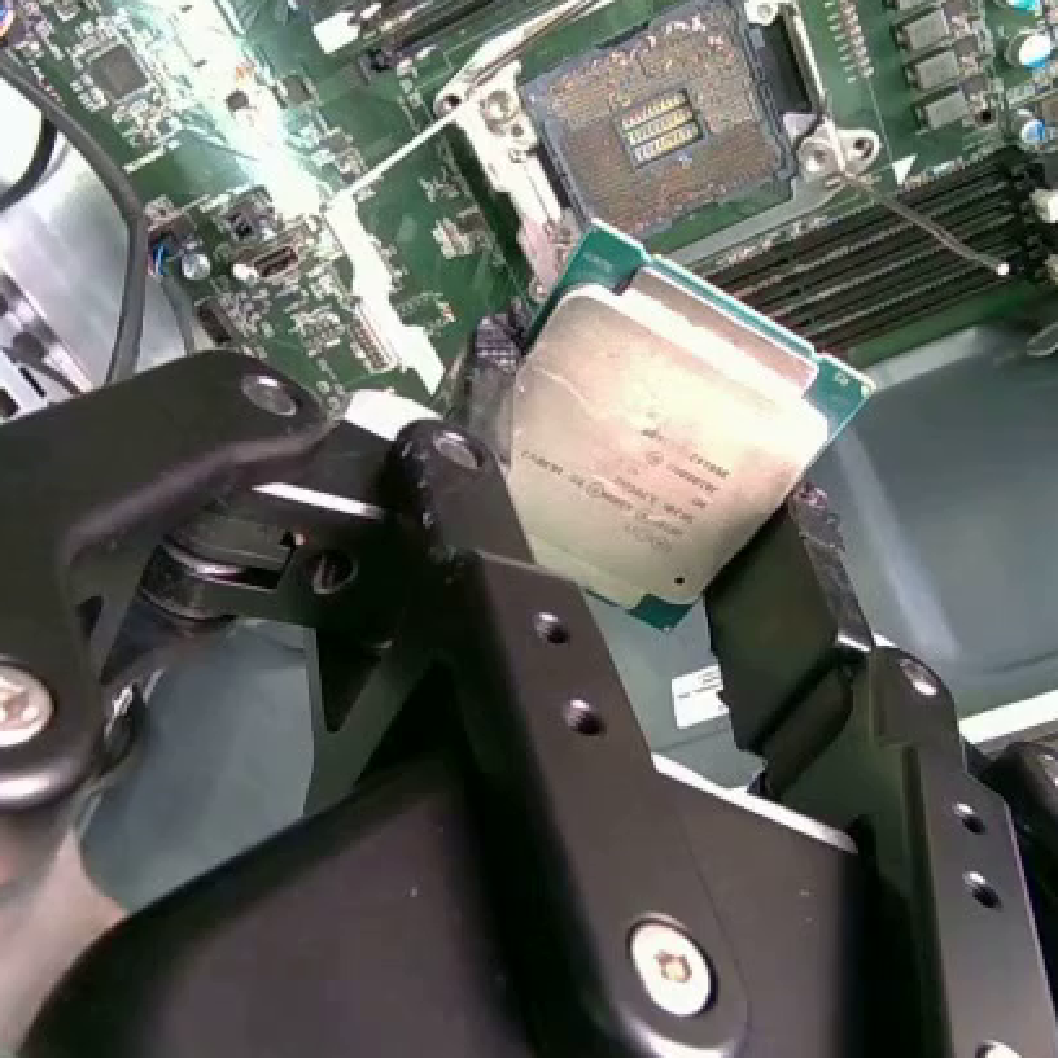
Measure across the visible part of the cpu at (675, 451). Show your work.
Physical size: about 4.2 cm
Endpoints: (521, 360), (773, 509)
Apparent size = sqrt((773 - 521)^2 + (509 - 360)^2) = 293 px
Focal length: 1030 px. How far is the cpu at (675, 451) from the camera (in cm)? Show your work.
Distance = focal length * physical size / apparent size = 1030 * 4.2 / 293 = 14.8 cm
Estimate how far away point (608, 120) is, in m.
0.267
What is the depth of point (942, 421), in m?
0.282
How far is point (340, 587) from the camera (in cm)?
10.9
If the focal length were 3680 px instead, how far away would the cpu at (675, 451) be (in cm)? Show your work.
Distance = focal length * physical size / apparent size = 3680 * 4.2 / 293 = 52.8 cm
